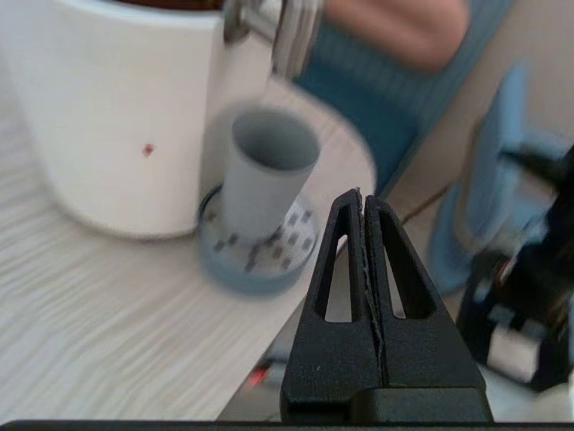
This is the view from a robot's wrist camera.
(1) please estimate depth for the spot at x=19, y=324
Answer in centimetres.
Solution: Roughly 34.2 centimetres.
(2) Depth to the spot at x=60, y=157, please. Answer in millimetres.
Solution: The depth is 325 millimetres.
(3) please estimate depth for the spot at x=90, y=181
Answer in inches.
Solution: Looks like 13.2 inches.
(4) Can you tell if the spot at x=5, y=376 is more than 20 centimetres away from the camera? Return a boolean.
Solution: True
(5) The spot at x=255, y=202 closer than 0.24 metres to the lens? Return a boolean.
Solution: False
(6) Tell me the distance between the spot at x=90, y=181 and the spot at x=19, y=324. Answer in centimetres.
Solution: Around 13.3 centimetres, point to point.
